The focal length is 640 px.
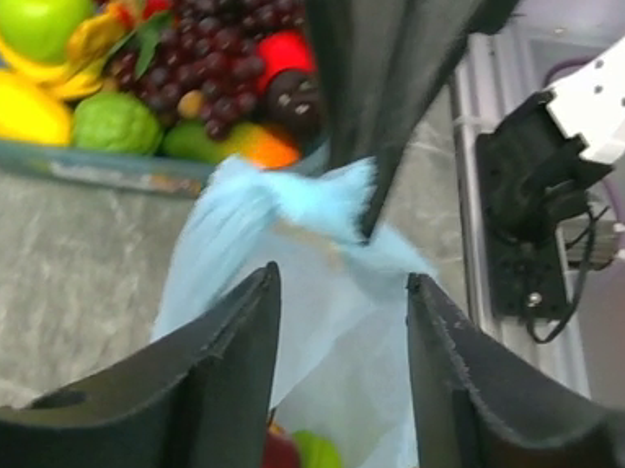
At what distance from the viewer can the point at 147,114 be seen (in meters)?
0.56

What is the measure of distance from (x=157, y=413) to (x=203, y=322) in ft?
0.13

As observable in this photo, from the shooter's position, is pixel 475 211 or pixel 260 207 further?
pixel 475 211

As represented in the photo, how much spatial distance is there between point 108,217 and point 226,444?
1.659 ft

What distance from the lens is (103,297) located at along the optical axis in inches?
21.22

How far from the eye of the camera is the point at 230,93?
0.55 m

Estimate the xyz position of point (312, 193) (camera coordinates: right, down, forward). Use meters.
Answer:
(0.000, -0.009, 0.135)

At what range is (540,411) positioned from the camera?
2.81 inches

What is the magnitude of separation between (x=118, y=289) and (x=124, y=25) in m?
0.23

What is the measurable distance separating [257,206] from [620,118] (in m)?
0.38

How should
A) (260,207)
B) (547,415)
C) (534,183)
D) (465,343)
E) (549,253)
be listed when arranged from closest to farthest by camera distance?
(547,415), (465,343), (260,207), (534,183), (549,253)

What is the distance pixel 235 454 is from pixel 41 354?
1.494 feet

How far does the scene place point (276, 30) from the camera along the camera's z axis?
0.59m

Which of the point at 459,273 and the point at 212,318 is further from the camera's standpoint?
the point at 459,273

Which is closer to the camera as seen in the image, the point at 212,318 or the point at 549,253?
the point at 212,318

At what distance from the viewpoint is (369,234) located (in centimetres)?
14.7

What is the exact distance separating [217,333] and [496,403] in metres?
0.05

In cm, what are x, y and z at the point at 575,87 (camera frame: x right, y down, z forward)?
(19.2, -10.7, 44.8)

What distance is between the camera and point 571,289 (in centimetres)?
56.0

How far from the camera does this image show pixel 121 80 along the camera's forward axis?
57.4 cm

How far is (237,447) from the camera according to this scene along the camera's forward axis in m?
0.11

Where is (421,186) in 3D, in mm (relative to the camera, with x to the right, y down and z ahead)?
(107, -46, 613)

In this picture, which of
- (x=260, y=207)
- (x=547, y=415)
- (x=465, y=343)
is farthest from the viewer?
(x=260, y=207)
